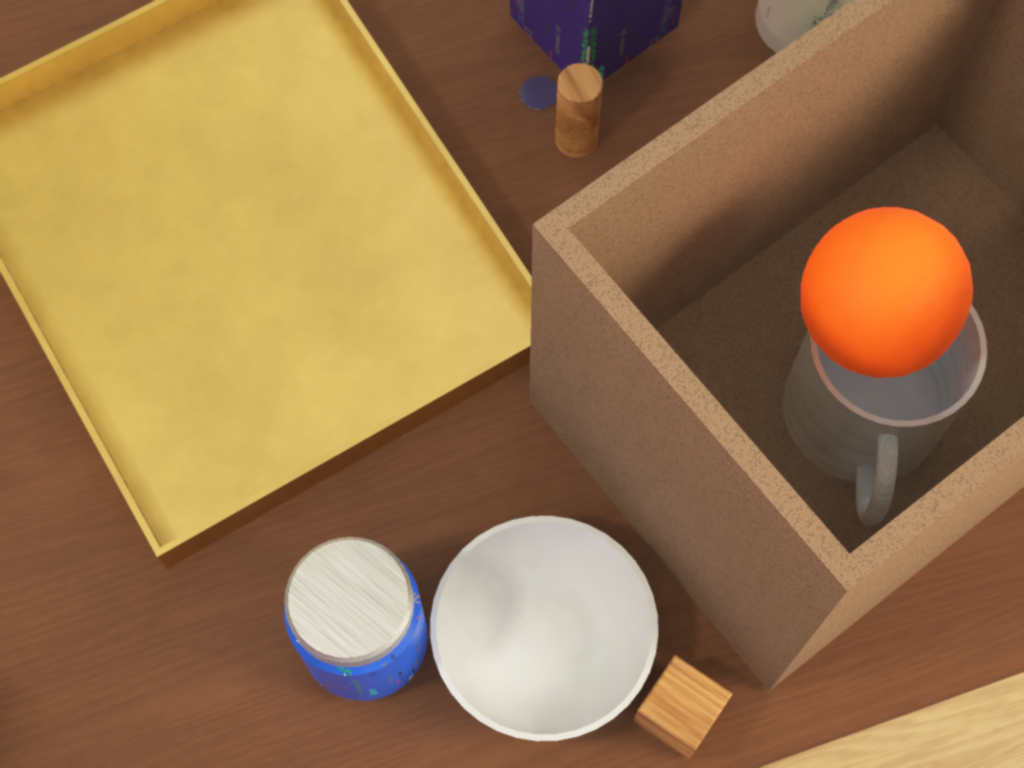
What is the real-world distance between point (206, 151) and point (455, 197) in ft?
0.480

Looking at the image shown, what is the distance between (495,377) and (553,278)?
0.186 metres

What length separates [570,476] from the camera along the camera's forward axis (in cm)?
90.6

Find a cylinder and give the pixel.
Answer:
[578,109]

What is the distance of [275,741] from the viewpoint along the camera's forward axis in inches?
33.77

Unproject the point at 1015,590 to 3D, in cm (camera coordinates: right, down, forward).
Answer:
(26.3, 10.8, 88.4)

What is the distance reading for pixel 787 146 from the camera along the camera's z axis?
824mm

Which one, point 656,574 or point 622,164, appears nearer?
point 622,164

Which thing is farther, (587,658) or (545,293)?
(587,658)

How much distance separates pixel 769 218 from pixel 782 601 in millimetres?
245

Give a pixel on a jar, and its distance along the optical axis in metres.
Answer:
(356, 618), 0.784 metres

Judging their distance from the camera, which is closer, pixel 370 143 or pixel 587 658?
pixel 587 658

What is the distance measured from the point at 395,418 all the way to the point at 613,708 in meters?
0.189

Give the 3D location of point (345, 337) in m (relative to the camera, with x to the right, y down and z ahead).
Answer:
(-0.092, -0.026, 0.931)

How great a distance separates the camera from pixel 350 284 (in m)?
0.942

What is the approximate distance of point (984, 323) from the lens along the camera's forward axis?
0.933 meters

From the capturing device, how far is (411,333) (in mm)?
932

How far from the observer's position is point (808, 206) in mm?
936

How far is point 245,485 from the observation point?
0.902 meters
